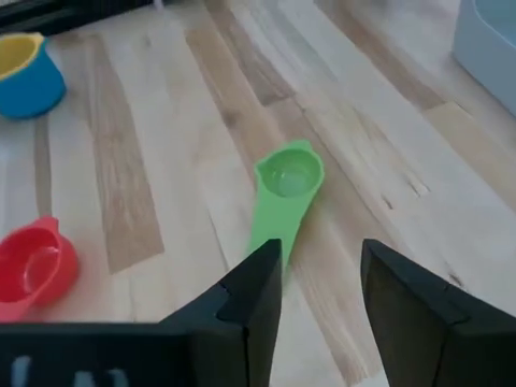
Suppose the light blue cup at [14, 79] and the small green plastic measuring cup at [289, 171] swapped spots. In the image, which side of the small green plastic measuring cup at [289, 171] would the light blue cup at [14, 79] then be on: left or right?
Right
A curtain drawn sideways across the camera's view hides the light blue cup at [14, 79] sooner than the small green plastic measuring cup at [289, 171]. Was it drawn from the left or right?
Left
